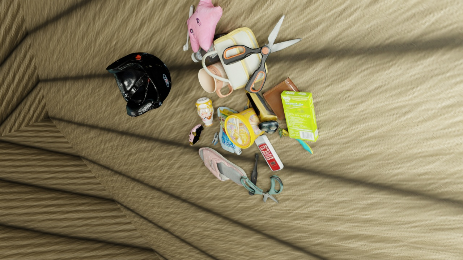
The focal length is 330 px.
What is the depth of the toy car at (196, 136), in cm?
141.0
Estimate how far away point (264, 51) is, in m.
0.907
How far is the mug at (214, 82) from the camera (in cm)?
109.1
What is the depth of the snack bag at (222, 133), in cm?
124.6
